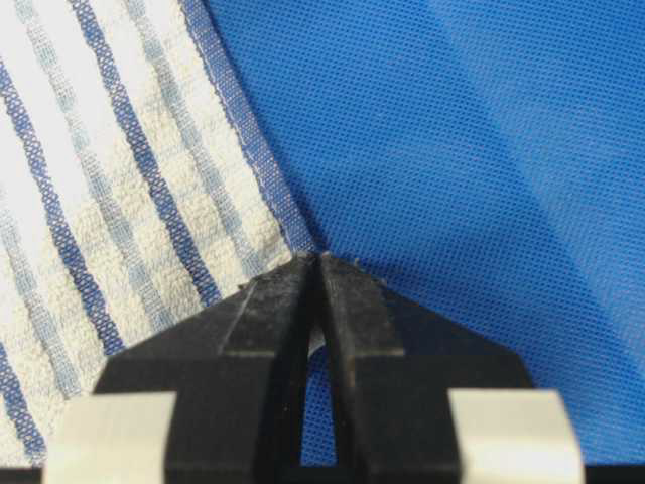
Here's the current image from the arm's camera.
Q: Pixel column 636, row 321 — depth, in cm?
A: 14.1 cm
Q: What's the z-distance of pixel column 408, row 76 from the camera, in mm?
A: 150 mm
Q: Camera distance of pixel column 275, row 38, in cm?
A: 15.1 cm
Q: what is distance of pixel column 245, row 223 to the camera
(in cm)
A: 14.8 cm
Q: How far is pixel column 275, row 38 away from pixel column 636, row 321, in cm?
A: 10.2 cm
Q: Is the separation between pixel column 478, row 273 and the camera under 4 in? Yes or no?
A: no
